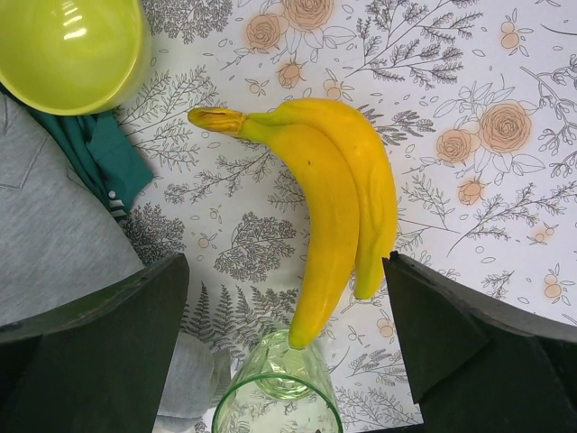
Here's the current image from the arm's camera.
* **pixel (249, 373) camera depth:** 0.23 m
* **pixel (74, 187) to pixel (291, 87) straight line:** 0.18 m
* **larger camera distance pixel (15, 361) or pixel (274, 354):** Pixel (274, 354)
